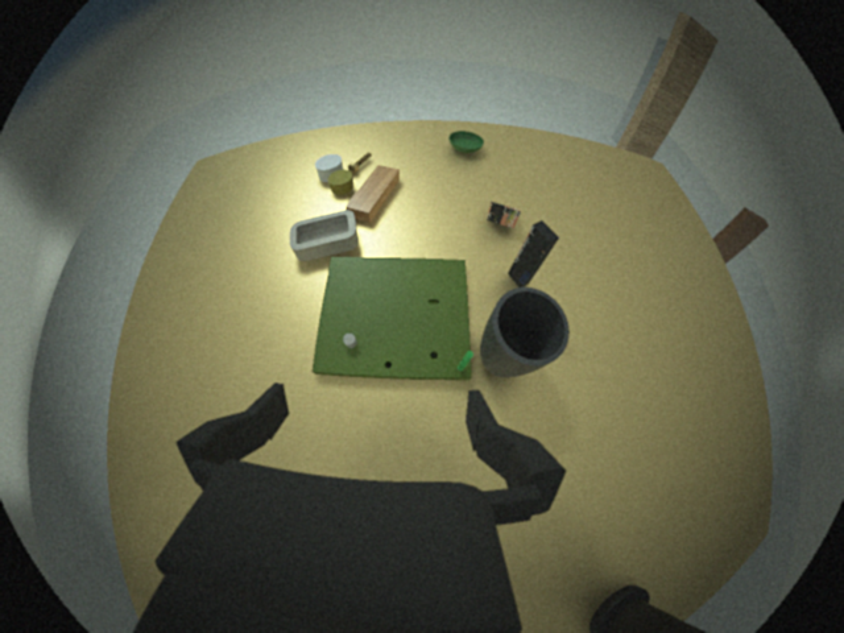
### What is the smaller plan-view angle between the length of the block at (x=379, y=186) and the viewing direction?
about 17 degrees

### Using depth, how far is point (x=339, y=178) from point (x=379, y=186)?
about 66 millimetres

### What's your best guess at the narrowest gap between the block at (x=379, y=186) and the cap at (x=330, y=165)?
about 57 millimetres

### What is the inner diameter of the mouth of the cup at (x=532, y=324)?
about 62 millimetres

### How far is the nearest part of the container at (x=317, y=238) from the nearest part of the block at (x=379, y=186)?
about 9 millimetres

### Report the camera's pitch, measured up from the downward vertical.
about 24 degrees

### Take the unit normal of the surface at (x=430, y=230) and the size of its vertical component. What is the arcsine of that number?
about 90 degrees

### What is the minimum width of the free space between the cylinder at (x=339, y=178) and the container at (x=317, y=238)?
about 62 millimetres

